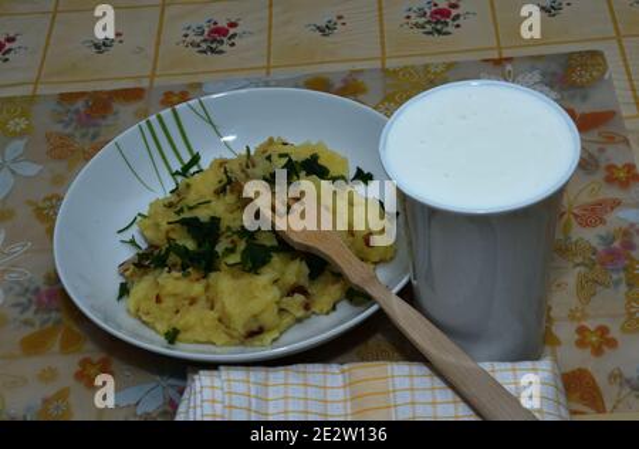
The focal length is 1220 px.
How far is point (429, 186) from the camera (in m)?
0.57
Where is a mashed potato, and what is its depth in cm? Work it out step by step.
Location: (233, 257)
Opposite edges: (131, 311), (375, 201)
Span in the image = √((375 − 131)² + (311 − 201)²) = 268 px
Actual span ≈ 14.9 cm
Depth = focal length × actual span ÷ span in the image = 1220 × 14.9 ÷ 268 = 67.8 cm
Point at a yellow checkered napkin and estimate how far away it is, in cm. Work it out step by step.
Location: (358, 391)
Opposite edges: (185, 394), (560, 388)
Span in the image = √((560 − 185)² + (394 − 388)²) = 375 px
Actual span ≈ 19.2 cm
Depth = focal length × actual span ÷ span in the image = 1220 × 19.2 ÷ 375 = 62.5 cm
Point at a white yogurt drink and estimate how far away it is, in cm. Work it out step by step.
Location: (482, 209)
Opposite edges: (473, 81), (490, 360)
Span in the image = √((490 − 473)² + (360 − 81)²) = 280 px
Actual span ≈ 13.4 cm
Depth = focal length × actual span ÷ span in the image = 1220 × 13.4 ÷ 280 = 58.4 cm
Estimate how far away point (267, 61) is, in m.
0.90
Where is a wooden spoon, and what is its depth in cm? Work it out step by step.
Location: (418, 331)
Opposite edges: (287, 229), (534, 419)
Span in the image = √((534 − 287)² + (419 − 229)²) = 312 px
Actual span ≈ 15.6 cm
Depth = focal length × actual span ÷ span in the image = 1220 × 15.6 ÷ 312 = 61.0 cm
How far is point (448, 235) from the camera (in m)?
0.58
